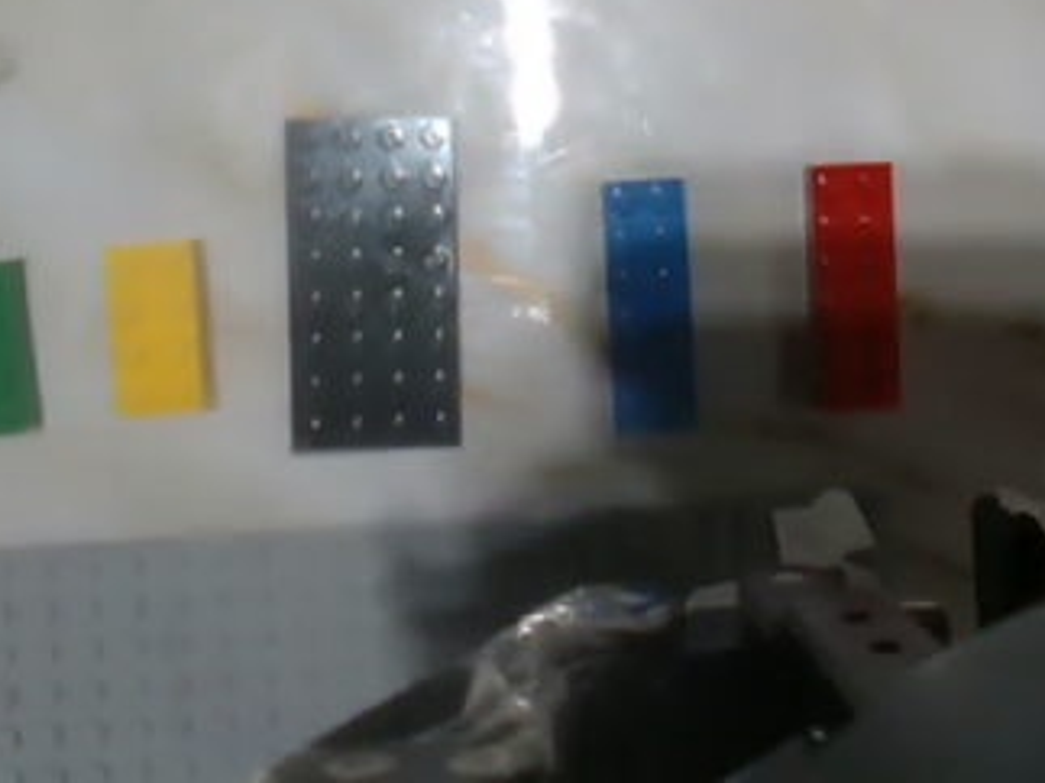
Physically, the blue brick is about 49 millimetres in length.
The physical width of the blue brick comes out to 16 millimetres.
